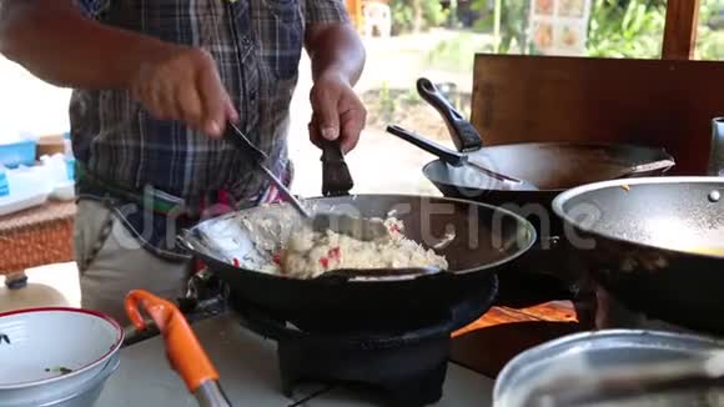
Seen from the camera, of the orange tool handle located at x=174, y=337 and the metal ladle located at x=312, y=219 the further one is the metal ladle.
